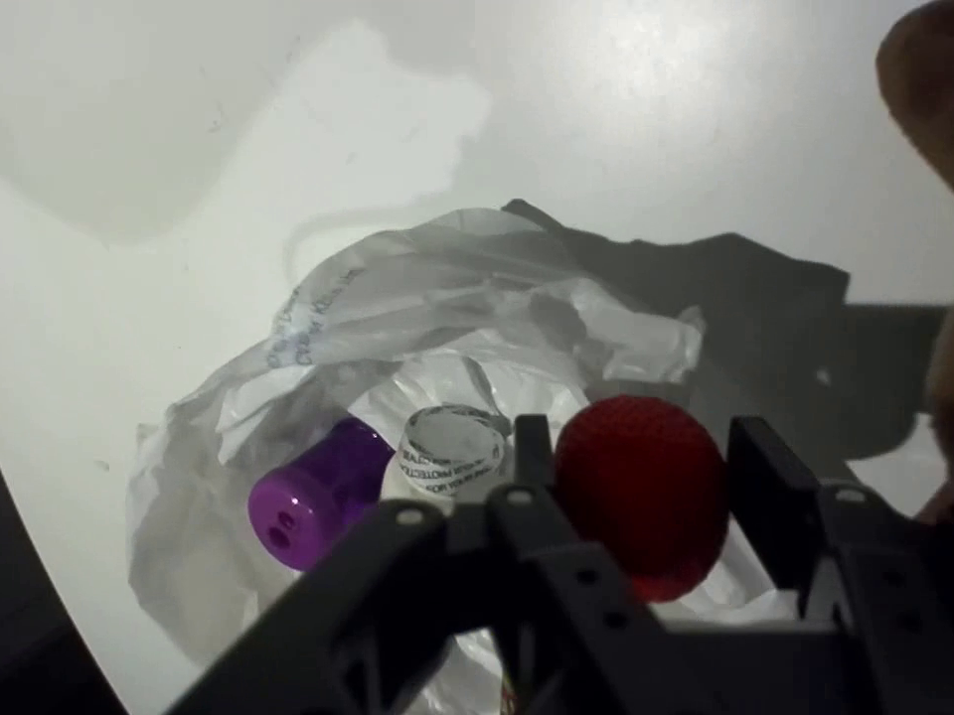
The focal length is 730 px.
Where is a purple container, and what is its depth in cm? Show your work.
Location: (323, 491)
Opposite edges: (264, 545), (375, 432)
Apparent size = √((375 - 264)² + (545 - 432)²) = 158 px
Physical size ≈ 6.4 cm
Depth = focal length · physical size / apparent size = 730 · 6.4 / 158 = 29.6 cm
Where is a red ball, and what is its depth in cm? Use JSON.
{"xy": [647, 517], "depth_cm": 15.0}
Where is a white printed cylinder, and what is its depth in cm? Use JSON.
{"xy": [453, 453], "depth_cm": 26.7}
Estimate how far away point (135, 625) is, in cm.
56.3
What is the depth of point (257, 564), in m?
0.351
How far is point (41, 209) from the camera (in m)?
0.407
